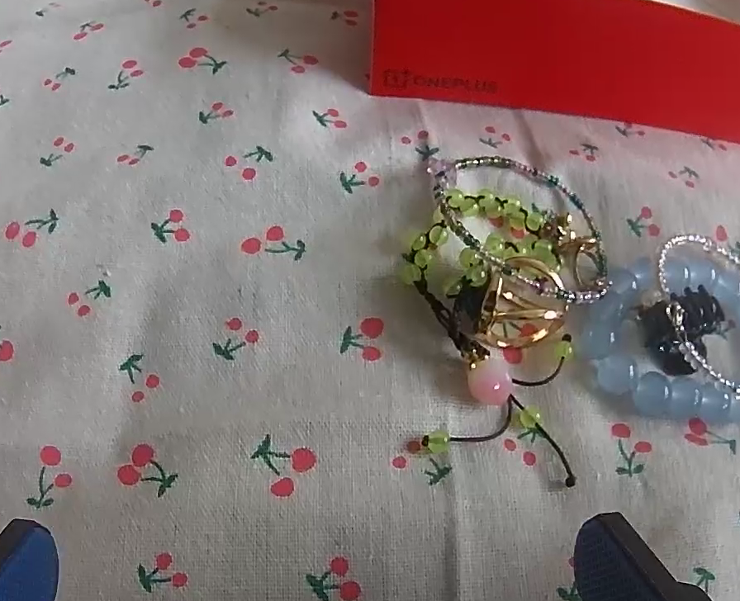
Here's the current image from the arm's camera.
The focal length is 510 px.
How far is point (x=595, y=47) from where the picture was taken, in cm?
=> approximately 18.8 cm
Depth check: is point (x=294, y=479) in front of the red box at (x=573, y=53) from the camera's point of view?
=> yes
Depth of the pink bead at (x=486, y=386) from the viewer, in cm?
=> approximately 15.8 cm
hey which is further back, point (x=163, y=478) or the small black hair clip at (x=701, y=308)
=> the small black hair clip at (x=701, y=308)
